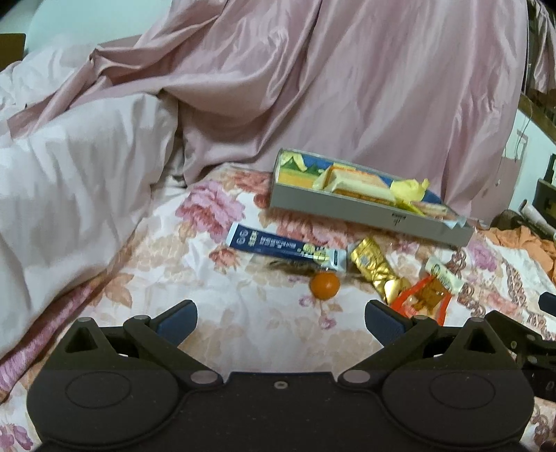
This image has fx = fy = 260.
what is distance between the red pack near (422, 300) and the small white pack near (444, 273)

8.8 centimetres

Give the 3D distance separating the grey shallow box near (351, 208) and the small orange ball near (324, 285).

11.0 centimetres

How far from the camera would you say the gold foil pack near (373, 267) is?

33.4 centimetres

